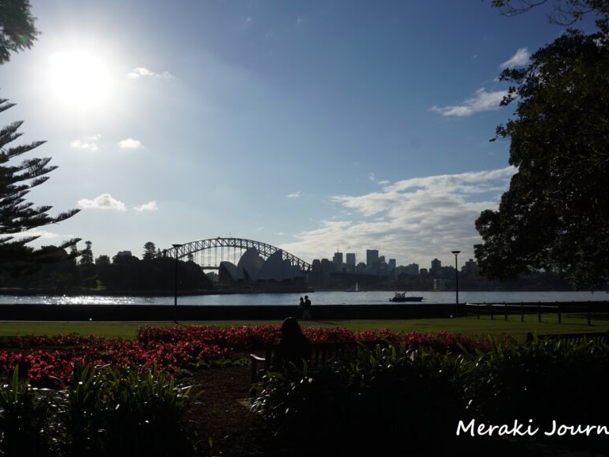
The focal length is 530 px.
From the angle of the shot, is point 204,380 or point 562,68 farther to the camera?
point 562,68

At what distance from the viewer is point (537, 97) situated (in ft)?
36.3

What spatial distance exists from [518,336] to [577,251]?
1553 cm

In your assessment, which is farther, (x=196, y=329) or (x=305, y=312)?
(x=305, y=312)

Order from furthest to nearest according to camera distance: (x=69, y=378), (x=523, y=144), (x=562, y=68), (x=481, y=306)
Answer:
(x=481, y=306) > (x=523, y=144) > (x=562, y=68) > (x=69, y=378)

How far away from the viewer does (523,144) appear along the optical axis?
12807mm

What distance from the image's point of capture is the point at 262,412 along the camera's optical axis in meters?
5.47

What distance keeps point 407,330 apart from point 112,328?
10.9 metres

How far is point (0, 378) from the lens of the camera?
856 cm

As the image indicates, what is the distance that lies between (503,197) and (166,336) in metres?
24.9

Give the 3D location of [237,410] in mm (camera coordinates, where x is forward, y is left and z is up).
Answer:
(6607, 847, -2288)

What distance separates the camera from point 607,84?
9200 millimetres

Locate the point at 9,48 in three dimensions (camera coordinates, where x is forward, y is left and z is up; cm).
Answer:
(1077, 622, 378)

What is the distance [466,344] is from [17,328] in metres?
16.6

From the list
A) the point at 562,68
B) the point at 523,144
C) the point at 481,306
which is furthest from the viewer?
the point at 481,306

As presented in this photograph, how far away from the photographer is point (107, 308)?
2728 centimetres

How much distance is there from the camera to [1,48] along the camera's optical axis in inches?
420

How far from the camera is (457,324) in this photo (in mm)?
22368

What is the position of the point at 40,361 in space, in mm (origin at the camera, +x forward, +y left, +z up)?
(9155, 4717, -2371)

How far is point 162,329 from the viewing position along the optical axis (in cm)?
1551

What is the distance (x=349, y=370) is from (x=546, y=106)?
7921mm

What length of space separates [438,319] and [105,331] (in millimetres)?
16783

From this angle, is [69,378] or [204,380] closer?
[69,378]
